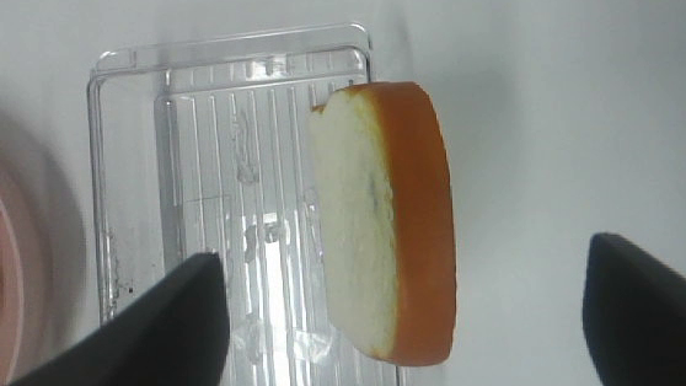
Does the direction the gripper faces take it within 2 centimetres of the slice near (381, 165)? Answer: Yes
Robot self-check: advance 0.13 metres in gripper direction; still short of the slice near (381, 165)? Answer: No
